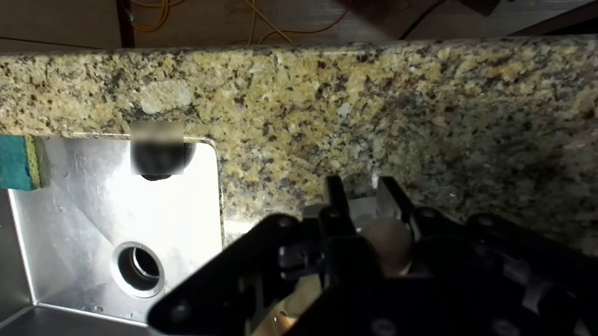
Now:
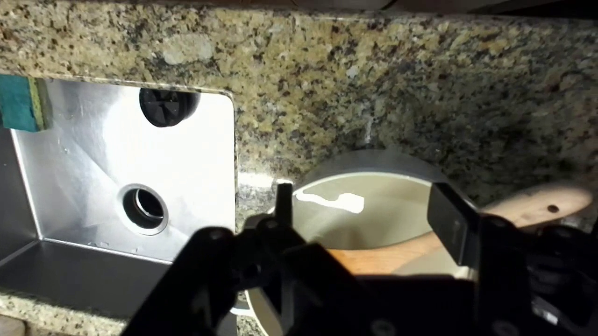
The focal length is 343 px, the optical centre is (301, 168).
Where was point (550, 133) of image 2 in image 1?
[591, 169]
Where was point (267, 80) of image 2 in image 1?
[250, 125]
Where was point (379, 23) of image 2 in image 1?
[370, 55]
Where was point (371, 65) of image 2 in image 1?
[365, 101]
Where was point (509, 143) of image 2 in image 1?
[540, 182]
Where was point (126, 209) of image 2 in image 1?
[121, 270]
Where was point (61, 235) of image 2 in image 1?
[56, 299]
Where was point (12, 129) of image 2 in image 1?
[9, 189]
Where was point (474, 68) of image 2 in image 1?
[486, 97]
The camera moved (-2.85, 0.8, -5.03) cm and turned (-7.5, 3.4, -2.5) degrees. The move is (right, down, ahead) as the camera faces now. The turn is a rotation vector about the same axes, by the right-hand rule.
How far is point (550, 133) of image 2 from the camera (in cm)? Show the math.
In image 1: (591, 169)
Lens distortion: small
Corrected for the turn = (591, 169) rotated by (7.5, -3.4, 2.5) degrees = (560, 137)
Shift in x = 560 - 550 = 10 px
Pixels from centre = 560 - 301 = 259 px
Depth = (focal length * move right - pixels from centre * move ahead) / shift = (343 * (-2.85) - 259 * (-5.03)) / 10 = (-977.55 - (-1302.77)) / 10 = 325.22 / 10 = 32.5 cm
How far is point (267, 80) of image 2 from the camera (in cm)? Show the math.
In image 1: (250, 125)
Lens distortion: small
Corrected for the turn = (250, 125) rotated by (7.5, -3.4, 2.5) degrees = (230, 75)
Shift in x = 230 - 267 = -37 px
Pixels from centre = 230 - 301 = -71 px
Depth = (focal length * move right - pixels from centre * move ahead) / shift = (343 * (-2.85) - (-71) * (-5.03)) / (-37) = (-977.55 - 357.13) / (-37) = -1334.68 / (-37) = 36.1 cm
